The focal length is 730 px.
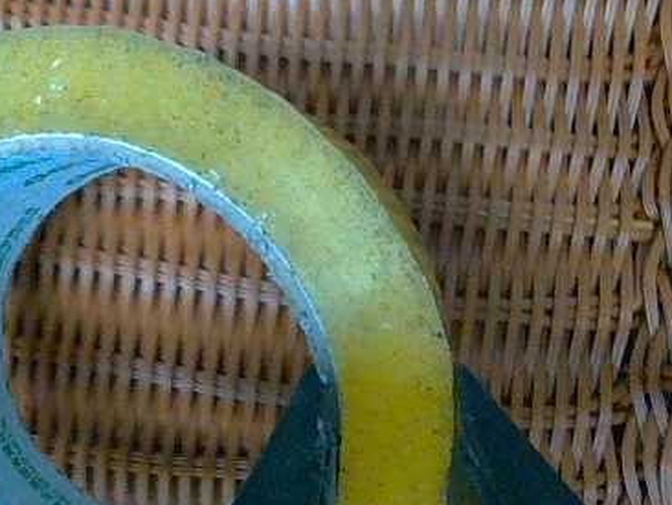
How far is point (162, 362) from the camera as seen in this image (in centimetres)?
17.4

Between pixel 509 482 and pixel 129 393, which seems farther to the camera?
pixel 129 393

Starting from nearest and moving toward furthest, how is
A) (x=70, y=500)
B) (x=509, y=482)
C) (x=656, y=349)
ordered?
1. (x=509, y=482)
2. (x=70, y=500)
3. (x=656, y=349)

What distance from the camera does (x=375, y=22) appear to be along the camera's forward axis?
0.176 meters

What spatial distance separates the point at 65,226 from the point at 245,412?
62 mm

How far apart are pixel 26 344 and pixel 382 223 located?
117 mm

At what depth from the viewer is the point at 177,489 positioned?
0.173 metres

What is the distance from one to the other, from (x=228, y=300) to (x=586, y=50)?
10.4cm

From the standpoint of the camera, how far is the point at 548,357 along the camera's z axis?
0.562 ft

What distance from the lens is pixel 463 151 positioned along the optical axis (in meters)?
0.173

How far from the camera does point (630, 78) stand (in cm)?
17.5

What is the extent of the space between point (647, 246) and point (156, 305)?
0.116 meters

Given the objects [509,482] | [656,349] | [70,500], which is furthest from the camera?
[656,349]

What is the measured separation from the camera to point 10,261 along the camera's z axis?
0.482 feet

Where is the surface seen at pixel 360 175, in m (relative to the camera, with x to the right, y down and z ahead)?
(0.003, -0.010, 0.093)

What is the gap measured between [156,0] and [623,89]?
0.377 feet

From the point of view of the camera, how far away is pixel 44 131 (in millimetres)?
92

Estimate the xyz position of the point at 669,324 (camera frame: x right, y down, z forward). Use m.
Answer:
(0.074, 0.016, 0.165)

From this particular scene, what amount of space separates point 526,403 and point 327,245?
0.100 m

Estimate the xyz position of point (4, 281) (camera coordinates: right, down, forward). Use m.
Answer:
(-0.069, 0.006, 0.149)

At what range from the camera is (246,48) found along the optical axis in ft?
0.575

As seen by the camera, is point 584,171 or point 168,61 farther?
point 584,171

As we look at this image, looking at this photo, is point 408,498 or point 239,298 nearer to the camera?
point 408,498
